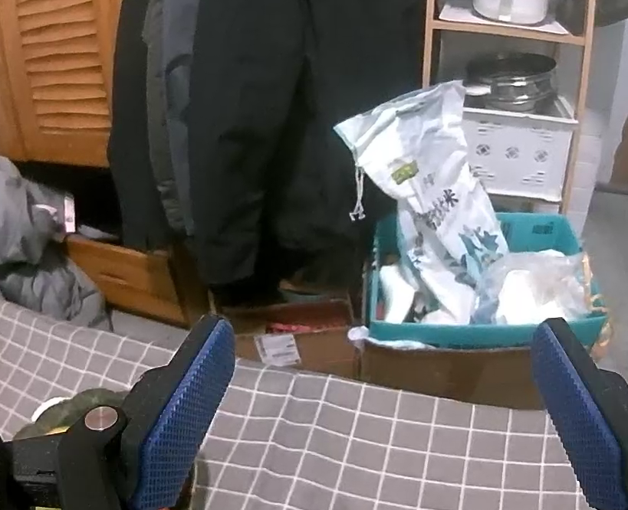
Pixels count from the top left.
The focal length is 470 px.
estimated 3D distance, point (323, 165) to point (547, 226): 42.7 centimetres
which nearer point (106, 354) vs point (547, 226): point (106, 354)
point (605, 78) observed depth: 93.6 centimetres
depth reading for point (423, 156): 68.0 centimetres
